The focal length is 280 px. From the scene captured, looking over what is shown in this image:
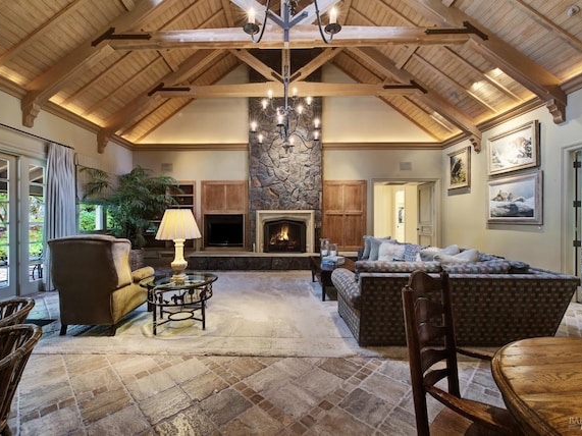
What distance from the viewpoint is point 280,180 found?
6.80m

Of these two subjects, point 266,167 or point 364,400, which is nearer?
point 364,400

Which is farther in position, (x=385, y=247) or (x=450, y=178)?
(x=450, y=178)

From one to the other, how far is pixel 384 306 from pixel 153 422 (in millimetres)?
1889

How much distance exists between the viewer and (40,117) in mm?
4210

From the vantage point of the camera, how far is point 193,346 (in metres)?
2.50

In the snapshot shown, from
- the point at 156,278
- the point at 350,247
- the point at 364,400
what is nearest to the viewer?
the point at 364,400

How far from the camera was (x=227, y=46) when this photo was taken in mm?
3936

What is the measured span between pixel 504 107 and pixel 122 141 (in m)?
7.79

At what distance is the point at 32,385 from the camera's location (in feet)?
6.19

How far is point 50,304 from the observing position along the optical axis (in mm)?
3629

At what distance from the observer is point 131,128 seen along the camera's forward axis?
6402mm

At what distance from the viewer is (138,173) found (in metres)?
5.91

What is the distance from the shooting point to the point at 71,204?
15.3 feet

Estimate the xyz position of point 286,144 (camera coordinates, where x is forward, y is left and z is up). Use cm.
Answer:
(446, 8, 118)

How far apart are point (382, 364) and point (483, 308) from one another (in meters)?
1.02

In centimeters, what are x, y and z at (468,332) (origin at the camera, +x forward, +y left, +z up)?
(256, -157, -102)

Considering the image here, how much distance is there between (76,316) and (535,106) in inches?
265

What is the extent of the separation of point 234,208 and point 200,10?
4007mm

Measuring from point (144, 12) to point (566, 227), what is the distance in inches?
258

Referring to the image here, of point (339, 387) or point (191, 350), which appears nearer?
point (339, 387)

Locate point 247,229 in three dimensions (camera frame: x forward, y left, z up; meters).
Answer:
(6.94, 1.11, -0.29)

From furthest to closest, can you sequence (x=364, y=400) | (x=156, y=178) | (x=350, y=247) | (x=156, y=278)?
(x=350, y=247) > (x=156, y=178) > (x=156, y=278) > (x=364, y=400)
